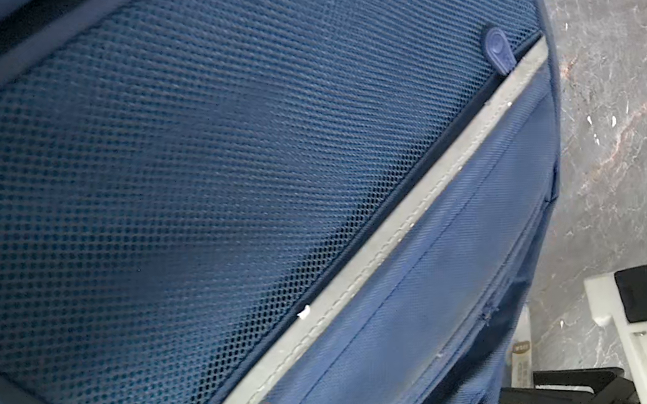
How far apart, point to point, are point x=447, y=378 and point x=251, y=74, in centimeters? 16.8 centimetres.
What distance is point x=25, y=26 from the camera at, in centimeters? 12.1 centimetres.
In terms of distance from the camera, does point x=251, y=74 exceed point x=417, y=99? No.
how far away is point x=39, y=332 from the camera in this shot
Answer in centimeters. 11.8 centimetres.
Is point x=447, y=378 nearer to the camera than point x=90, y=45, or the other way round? Point x=90, y=45.
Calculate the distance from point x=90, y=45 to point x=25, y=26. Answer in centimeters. 1.7 centimetres.
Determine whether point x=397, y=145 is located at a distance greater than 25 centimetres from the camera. No.
